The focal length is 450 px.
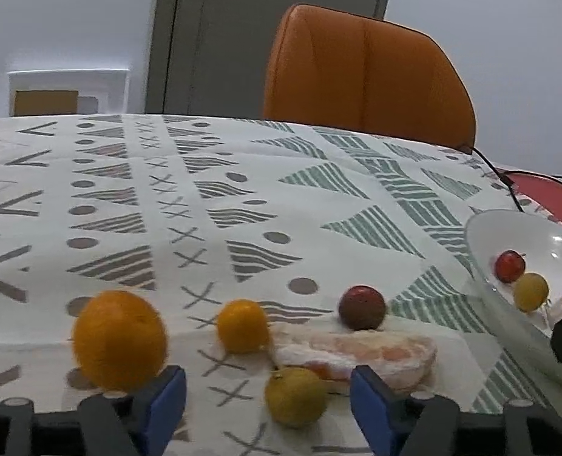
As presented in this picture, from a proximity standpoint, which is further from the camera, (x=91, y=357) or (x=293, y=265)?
(x=293, y=265)

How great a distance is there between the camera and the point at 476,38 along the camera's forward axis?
120.3 centimetres

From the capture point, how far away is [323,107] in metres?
0.758

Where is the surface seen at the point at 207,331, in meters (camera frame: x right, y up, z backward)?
(-0.036, -0.050, -0.215)

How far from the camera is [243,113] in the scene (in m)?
1.722

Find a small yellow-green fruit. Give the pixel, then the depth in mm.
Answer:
(294, 396), 167 mm

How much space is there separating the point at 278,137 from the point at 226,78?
4.131 ft

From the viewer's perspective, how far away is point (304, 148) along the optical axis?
45.3 cm

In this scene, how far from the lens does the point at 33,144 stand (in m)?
0.371

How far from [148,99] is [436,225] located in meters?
1.445

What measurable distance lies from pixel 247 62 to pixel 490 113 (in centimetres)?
89.7

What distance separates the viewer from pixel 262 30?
5.179 feet

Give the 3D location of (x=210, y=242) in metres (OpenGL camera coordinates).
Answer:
(-0.042, -0.009, -0.269)

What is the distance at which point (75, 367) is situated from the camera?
6.97 inches

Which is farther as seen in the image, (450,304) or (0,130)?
(0,130)

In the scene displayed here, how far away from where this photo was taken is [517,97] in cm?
107.3

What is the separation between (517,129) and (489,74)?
203mm

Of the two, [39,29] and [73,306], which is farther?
[39,29]
